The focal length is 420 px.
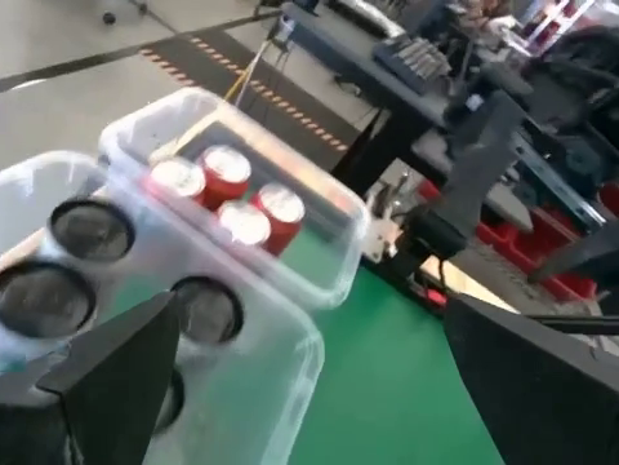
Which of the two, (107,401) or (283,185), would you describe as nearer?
(107,401)

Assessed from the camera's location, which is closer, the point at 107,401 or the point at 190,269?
the point at 107,401

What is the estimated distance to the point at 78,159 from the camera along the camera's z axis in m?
0.300

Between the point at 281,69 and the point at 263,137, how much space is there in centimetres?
297.4

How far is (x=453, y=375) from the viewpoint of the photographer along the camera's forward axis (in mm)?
613

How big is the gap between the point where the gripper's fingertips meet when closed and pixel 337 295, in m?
0.249

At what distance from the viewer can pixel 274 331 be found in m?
0.342

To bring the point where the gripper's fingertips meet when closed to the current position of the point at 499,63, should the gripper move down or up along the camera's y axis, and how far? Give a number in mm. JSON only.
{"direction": "up", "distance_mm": 145}

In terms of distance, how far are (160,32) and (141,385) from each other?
3121 mm

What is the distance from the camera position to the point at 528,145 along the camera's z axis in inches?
12.91

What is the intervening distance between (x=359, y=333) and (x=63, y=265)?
1.349ft

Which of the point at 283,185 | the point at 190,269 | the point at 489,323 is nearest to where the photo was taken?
the point at 489,323

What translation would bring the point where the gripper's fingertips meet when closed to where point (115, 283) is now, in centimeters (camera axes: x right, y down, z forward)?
(-12.2, 1.1, 14.0)

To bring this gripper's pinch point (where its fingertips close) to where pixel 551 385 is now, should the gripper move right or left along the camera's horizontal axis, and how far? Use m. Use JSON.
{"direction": "right", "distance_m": 0.040}

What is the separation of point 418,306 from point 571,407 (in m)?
0.627

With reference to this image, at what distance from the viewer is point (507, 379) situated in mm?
86

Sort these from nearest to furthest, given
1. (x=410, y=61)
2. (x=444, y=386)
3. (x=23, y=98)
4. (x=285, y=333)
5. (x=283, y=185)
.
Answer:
(x=285, y=333), (x=283, y=185), (x=444, y=386), (x=410, y=61), (x=23, y=98)

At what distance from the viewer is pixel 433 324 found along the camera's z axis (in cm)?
66.8

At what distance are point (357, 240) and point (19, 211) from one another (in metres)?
0.297

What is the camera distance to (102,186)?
30.8 centimetres

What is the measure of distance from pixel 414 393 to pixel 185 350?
1.289 ft

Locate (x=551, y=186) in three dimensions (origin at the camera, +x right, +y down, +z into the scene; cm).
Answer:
(18.1, -3.4, 32.7)

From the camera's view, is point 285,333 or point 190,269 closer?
point 190,269

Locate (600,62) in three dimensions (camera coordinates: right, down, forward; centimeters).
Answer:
(22.1, -12.9, 33.5)

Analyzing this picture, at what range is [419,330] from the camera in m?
0.640

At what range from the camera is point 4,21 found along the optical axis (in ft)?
6.475

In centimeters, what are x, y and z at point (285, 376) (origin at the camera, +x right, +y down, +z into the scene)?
(-1.8, 10.7, 30.9)
